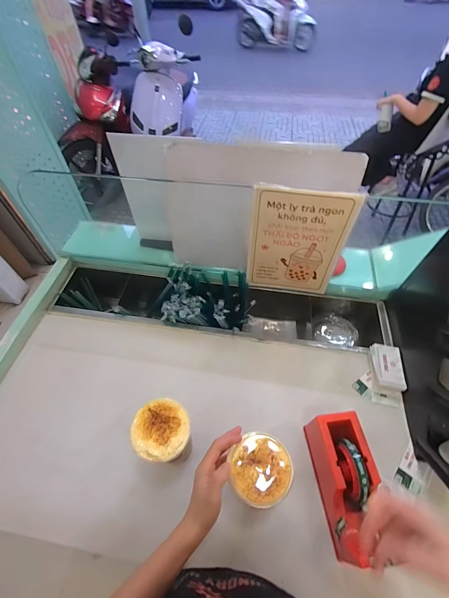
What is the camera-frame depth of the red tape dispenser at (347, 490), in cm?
47.0
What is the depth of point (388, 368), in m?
0.618
